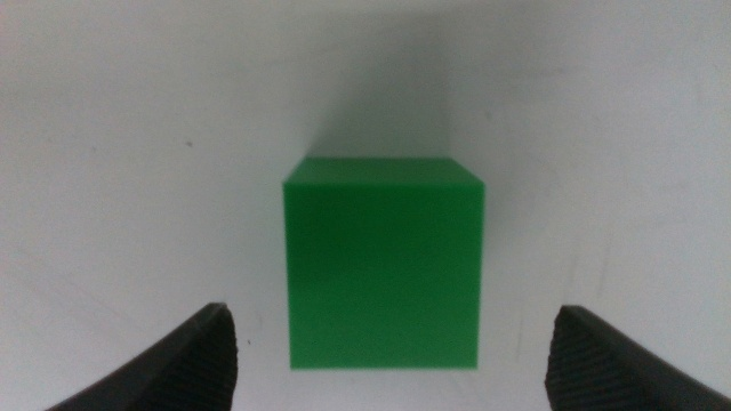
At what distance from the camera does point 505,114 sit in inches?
6.34

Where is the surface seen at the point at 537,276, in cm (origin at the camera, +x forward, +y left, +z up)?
(17.4, -5.8, -2.4)

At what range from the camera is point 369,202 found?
0.445 feet

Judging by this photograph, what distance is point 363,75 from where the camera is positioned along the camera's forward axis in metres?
0.159

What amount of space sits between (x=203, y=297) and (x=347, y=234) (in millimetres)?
68

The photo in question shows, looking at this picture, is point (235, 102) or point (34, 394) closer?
point (235, 102)

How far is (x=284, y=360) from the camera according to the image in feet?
0.606

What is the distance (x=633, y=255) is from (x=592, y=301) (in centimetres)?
2.0

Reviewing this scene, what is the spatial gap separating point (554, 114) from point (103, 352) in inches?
6.73

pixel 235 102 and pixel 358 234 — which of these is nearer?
pixel 358 234

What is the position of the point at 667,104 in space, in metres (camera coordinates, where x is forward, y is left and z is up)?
(0.161, -0.093, 0.031)

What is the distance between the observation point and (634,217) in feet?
0.554

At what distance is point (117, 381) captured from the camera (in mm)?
81

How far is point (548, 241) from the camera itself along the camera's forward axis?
0.560 feet

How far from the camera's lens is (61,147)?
0.165m

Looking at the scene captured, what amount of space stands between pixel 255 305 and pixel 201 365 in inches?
3.24

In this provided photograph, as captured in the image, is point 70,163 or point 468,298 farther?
point 70,163
